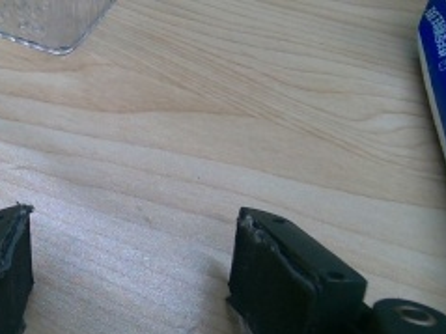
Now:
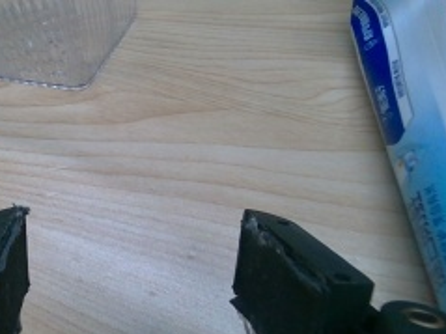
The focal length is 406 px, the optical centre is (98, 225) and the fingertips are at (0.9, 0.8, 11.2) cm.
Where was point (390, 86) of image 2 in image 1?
out of view
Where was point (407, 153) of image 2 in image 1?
out of view
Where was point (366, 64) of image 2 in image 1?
[439, 89]
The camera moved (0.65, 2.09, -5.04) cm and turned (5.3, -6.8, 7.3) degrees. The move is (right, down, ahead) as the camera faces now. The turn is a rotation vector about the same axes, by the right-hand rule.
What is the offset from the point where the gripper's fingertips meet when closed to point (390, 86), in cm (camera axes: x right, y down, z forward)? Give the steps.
In image 1: out of view, so can't triangulate
Estimated depth ~ 15.1 cm
Right of the camera = (x - centre x) * depth / focal length = (390 - 98) * 15.1 / 406 = 10.9 cm
Down from the camera = (y - centre y) * depth / focal length = (86 - 225) * 15.1 / 406 = -5.2 cm
From the fingertips = (right, down, depth) - fingertips = (10.9, -5.2, 15.1) - (0.9, 0.8, 11.2) = (10.0, -6.0, 3.9) cm
Would closing now pinch that exact spot? no
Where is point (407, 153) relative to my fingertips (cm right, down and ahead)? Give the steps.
In image 1: out of view, so can't triangulate
Estimated depth ~ 13.3 cm
Right of the camera = (x - centre x) * depth / focal length = (407 - 98) * 13.3 / 406 = 10.1 cm
Down from the camera = (y - centre y) * depth / focal length = (153 - 225) * 13.3 / 406 = -2.4 cm
From the fingertips = (right, down, depth) - fingertips = (10.1, -2.4, 13.3) - (0.9, 0.8, 11.2) = (9.2, -3.2, 2.1) cm
Would closing now pinch that exact spot? no
